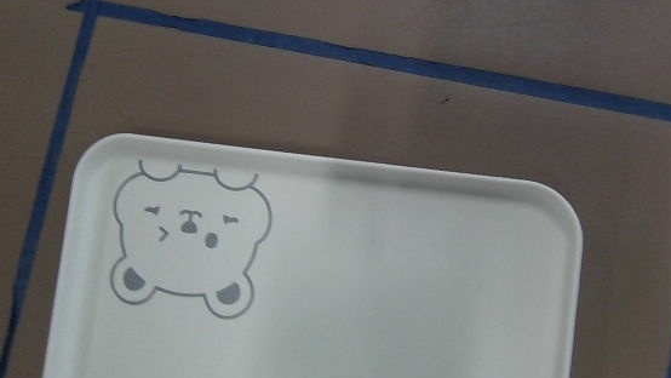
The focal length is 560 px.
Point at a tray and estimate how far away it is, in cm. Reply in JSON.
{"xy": [284, 326], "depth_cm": 33.8}
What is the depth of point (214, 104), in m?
0.36
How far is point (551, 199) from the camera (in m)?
0.32
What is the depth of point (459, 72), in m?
0.34
